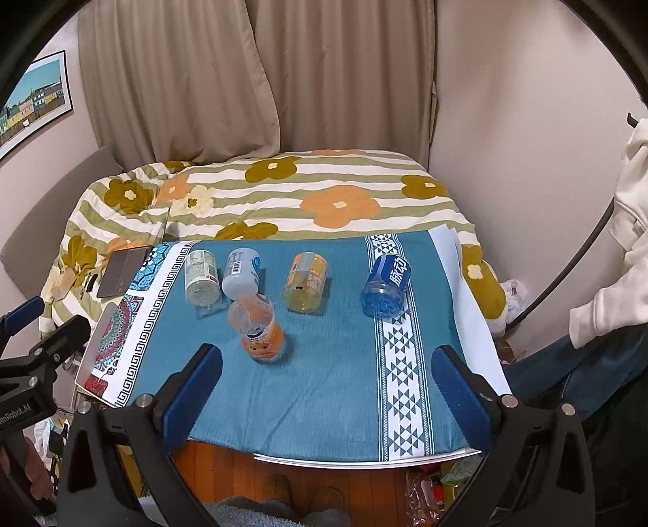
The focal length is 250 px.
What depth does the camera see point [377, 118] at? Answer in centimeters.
About 125.2cm
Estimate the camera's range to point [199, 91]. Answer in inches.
About 39.0in
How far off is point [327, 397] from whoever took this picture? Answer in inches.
About 11.9in
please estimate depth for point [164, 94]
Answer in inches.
About 37.5in
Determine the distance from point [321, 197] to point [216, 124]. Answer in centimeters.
About 89.5cm
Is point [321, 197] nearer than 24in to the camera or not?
No
